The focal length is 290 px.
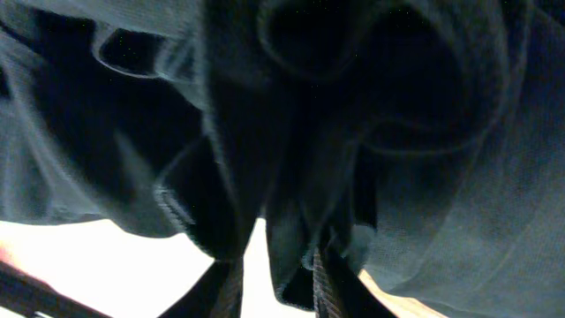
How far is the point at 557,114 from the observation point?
9.1 centimetres

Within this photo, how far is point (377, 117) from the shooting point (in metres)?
0.093

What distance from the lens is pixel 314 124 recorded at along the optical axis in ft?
0.307

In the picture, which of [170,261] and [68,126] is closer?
[68,126]

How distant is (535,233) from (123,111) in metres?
0.167

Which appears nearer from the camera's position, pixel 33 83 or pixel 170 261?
pixel 33 83

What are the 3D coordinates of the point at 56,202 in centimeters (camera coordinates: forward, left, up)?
(12.9, 10.1, -2.0)

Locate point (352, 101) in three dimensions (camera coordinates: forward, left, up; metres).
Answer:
(0.092, -0.023, 0.018)

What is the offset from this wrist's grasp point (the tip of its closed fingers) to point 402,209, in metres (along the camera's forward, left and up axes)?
(0.016, -0.048, 0.015)

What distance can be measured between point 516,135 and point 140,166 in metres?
0.138

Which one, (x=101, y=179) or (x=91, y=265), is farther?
(x=91, y=265)

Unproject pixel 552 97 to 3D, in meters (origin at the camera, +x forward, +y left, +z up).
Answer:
(0.089, -0.086, 0.019)

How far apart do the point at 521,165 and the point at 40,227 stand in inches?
13.37

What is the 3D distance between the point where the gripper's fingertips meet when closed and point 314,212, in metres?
0.020

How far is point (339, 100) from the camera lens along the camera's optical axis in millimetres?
92

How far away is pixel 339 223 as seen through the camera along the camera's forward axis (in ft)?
0.332

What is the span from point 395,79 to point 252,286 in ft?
0.669

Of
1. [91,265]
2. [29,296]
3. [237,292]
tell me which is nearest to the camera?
[237,292]

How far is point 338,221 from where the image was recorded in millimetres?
101

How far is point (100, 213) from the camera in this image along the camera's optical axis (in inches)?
4.56

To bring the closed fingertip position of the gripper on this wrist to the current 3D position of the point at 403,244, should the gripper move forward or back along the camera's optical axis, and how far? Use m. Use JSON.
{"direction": "forward", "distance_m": 0.022}

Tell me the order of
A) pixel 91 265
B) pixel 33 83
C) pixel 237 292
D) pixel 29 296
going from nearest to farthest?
pixel 237 292, pixel 33 83, pixel 91 265, pixel 29 296

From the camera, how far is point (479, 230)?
0.108 metres

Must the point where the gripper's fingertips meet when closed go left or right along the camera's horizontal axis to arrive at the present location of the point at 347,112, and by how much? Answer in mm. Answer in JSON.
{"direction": "right", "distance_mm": 22}

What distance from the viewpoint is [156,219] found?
12.2 centimetres

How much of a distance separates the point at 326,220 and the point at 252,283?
160 mm
